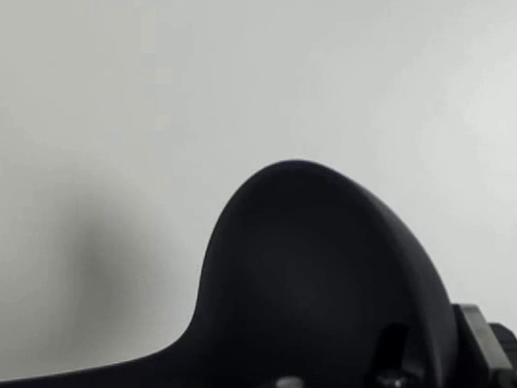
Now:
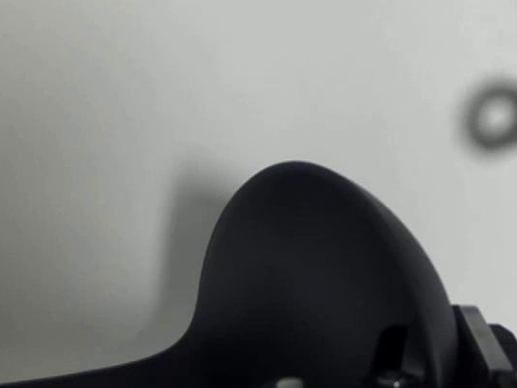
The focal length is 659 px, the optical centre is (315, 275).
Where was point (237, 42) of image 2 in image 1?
[382, 178]
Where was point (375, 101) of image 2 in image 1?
[471, 216]
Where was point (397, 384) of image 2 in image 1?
on the gripper
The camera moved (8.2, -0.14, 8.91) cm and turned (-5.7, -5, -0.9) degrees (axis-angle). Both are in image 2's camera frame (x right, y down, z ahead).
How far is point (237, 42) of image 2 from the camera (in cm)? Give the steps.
In image 1: (382, 178)
Lens distortion: small
Corrected for the turn = (382, 178) rotated by (5.7, 5, 0.9) degrees = (445, 110)
Parallax in x = 445 - 237 = 208 px
Pixels from centre = 445 - 315 = 130 px
Depth = (focal length * move right - pixels from centre * move ahead) / parallax = (659 * 8.2 - 130 * 8.91) / 208 = (5403.8 - 1158.3) / 208 = 4245.5 / 208 = 20.4 cm
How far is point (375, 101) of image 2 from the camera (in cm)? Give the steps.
In image 1: (471, 216)
Lens distortion: small
Corrected for the turn = (471, 216) rotated by (5.7, 5, 0.9) degrees = (537, 150)
Parallax in x = 537 - 375 = 162 px
Pixels from centre = 537 - 315 = 222 px
Depth = (focal length * move right - pixels from centre * move ahead) / parallax = (659 * 8.2 - 222 * 8.91) / 162 = (5403.8 - 1978.02) / 162 = 3425.78 / 162 = 21.1 cm
